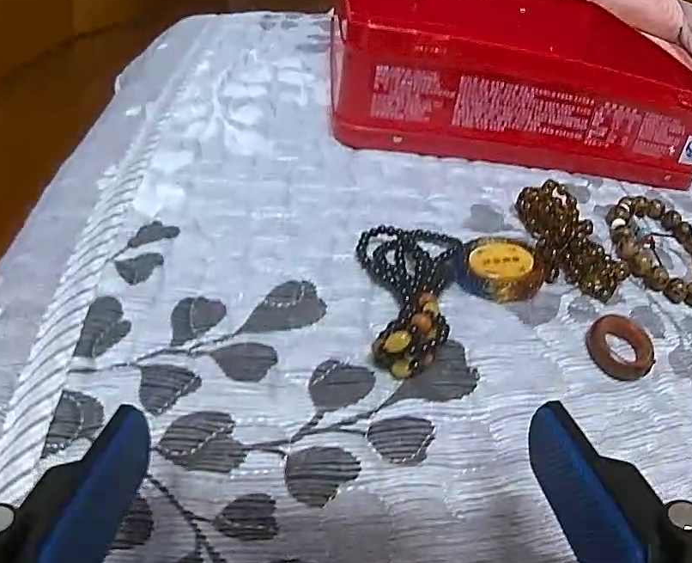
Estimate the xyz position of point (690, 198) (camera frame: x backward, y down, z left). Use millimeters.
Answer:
(-293, -53, -229)

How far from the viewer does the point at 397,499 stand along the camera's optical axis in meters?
0.140

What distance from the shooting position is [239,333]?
0.179m

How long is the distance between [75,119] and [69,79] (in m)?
0.295

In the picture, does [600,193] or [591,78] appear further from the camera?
[600,193]

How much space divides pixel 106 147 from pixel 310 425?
194 mm

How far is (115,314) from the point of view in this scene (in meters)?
0.177

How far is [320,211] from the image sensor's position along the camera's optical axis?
235mm

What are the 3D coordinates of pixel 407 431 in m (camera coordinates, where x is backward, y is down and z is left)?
(-0.158, 0.046, -0.019)

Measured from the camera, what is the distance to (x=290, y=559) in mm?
124

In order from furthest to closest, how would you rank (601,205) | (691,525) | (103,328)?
(601,205), (103,328), (691,525)

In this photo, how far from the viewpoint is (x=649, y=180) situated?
0.963 feet

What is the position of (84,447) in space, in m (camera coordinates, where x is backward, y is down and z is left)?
(-0.137, 0.050, 0.077)

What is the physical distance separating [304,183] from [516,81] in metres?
0.123

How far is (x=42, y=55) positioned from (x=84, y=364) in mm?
1815

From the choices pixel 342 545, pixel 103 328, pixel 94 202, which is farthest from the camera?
pixel 94 202

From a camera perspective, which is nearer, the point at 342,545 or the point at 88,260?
the point at 342,545

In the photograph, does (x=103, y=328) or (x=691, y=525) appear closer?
(x=691, y=525)

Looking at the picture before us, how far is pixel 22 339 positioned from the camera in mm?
162

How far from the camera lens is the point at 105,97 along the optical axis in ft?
4.382

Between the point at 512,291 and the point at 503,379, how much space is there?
0.042 metres

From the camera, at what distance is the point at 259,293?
0.194 m

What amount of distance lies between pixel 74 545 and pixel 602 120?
0.305m
